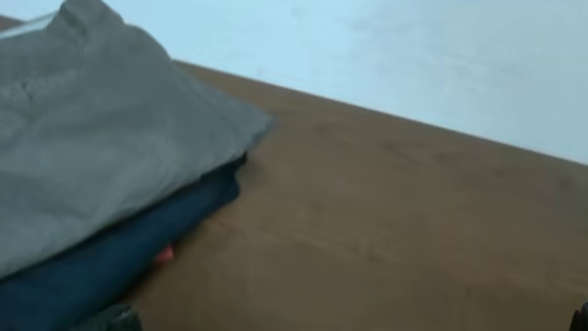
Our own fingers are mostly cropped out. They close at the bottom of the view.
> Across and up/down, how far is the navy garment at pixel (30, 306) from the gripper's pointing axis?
Left by 23 centimetres / down by 15 centimetres
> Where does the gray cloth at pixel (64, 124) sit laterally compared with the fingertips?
Left by 24 centimetres
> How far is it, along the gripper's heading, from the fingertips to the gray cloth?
27 centimetres
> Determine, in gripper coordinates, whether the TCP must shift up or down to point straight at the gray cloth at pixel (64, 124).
Down
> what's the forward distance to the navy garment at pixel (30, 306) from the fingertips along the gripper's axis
17 centimetres
